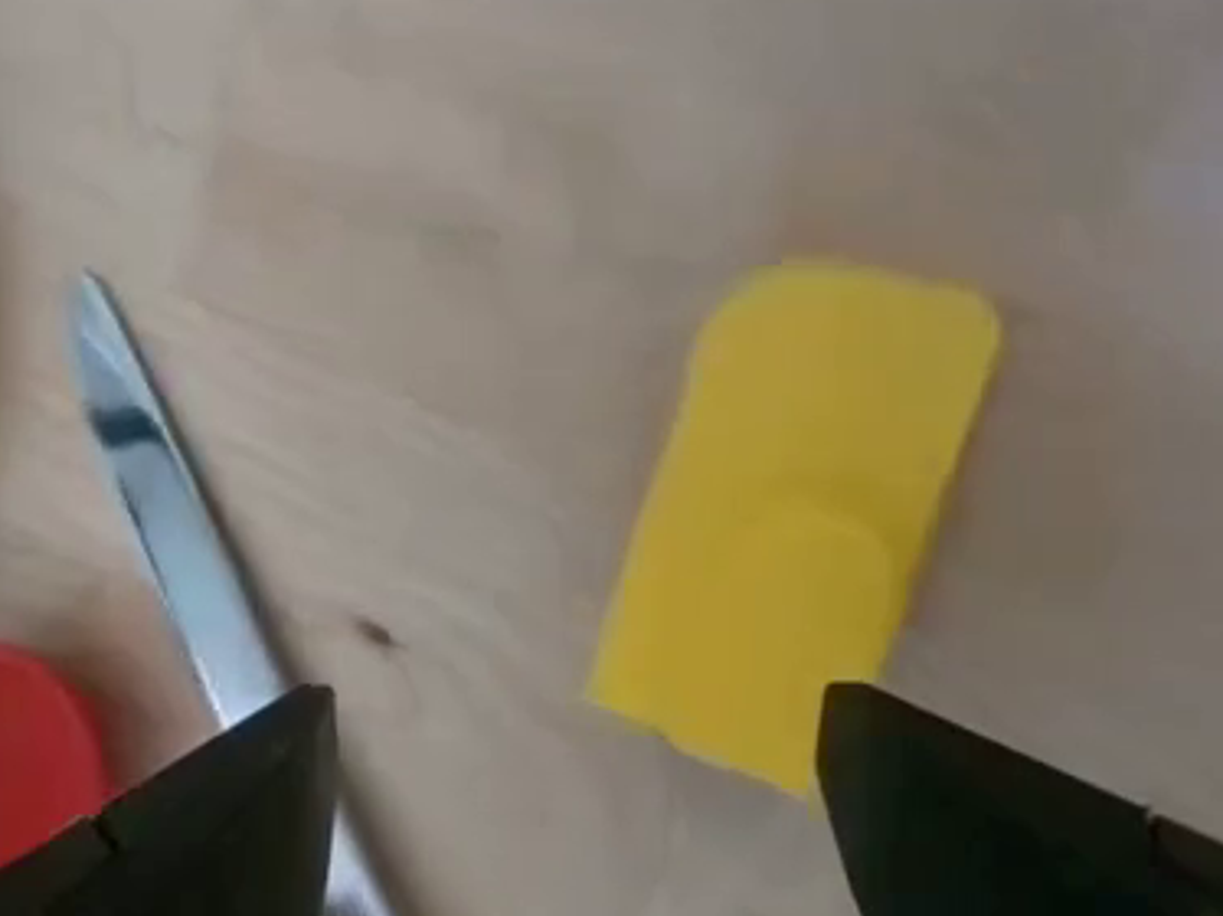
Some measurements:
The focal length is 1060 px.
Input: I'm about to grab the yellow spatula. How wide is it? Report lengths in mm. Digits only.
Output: 32
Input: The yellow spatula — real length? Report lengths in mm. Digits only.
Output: 61
